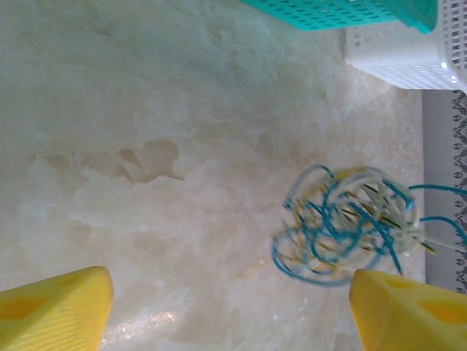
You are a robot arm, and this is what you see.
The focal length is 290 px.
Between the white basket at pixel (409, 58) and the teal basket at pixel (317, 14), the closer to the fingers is the teal basket.
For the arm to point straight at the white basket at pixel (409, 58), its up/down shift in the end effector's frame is 5.4 cm up.
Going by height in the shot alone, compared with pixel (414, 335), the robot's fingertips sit higher.
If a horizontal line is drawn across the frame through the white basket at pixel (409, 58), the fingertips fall below it.
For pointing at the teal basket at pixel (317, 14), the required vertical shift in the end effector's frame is up.
